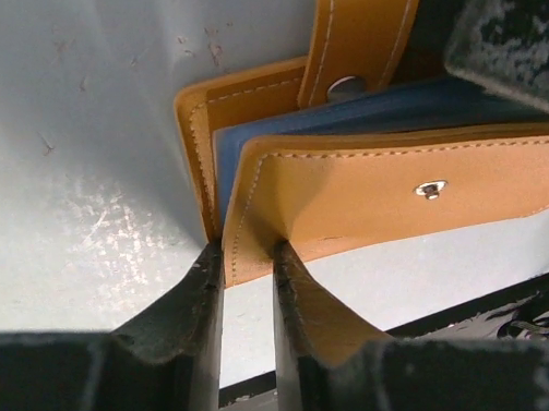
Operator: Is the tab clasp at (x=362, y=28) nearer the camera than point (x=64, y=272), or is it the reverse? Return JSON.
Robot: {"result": "tab clasp at (x=362, y=28)"}
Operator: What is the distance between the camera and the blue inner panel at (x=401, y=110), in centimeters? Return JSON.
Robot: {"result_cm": 11.1}
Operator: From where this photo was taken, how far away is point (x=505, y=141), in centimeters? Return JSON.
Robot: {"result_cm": 11.5}
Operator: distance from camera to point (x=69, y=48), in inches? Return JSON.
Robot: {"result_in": 3.5}
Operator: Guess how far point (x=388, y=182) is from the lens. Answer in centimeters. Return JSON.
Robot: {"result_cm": 12.3}
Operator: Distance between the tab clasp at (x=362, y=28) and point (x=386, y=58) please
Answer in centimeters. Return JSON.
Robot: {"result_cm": 1.1}
